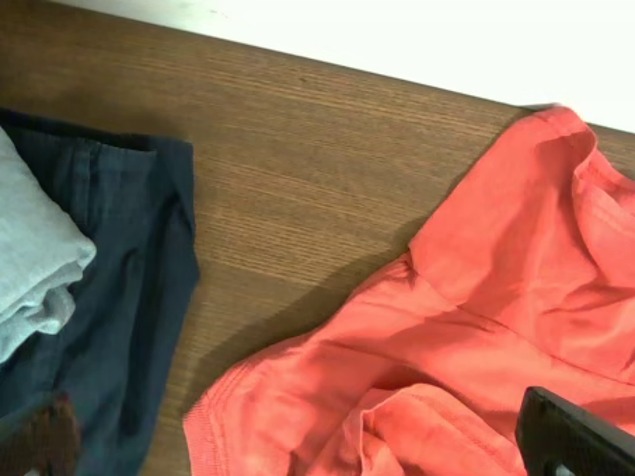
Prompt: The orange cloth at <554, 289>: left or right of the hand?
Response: right

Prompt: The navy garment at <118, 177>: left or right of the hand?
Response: left

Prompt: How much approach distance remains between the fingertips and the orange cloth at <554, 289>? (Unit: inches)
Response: 7

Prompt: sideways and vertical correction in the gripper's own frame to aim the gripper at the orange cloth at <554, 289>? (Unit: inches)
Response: right by 6, then down by 3

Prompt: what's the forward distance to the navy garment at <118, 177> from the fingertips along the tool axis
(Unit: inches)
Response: 6

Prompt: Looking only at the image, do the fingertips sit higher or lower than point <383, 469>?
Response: higher

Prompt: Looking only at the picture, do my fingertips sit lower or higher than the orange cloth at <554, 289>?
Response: lower

